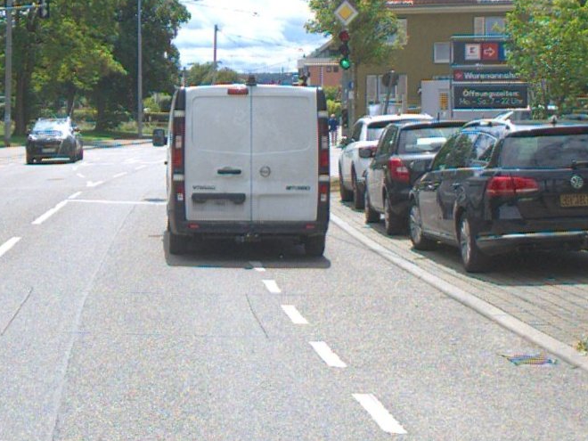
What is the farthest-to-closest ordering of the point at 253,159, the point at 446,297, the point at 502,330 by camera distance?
1. the point at 253,159
2. the point at 446,297
3. the point at 502,330

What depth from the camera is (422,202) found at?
17589 mm

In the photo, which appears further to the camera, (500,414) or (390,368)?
(390,368)

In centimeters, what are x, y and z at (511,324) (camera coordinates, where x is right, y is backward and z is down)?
(168, -1154, 76)

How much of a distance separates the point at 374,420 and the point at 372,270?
780cm

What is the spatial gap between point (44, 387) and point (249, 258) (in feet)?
27.5

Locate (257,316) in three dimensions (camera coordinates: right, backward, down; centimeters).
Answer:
(-29, -1172, 74)

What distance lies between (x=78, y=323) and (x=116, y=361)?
1.74 m

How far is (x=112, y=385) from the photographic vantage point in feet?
27.8

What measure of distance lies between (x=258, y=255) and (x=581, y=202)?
169 inches

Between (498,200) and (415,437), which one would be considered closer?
(415,437)

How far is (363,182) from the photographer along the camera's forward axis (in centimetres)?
2539

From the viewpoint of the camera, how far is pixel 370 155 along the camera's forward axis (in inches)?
865

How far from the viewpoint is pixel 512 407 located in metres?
8.24

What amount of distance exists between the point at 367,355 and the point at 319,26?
24861 millimetres

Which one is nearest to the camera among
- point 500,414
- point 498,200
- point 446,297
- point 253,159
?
point 500,414

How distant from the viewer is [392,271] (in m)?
15.6

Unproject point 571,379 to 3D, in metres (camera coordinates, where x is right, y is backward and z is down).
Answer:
(1.69, -9.19, 0.92)

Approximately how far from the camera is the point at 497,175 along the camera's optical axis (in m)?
14.4

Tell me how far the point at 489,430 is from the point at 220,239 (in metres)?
8.83

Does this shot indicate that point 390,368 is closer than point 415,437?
No

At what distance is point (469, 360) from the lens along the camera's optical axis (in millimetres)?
9773

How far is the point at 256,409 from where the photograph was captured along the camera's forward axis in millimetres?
7996
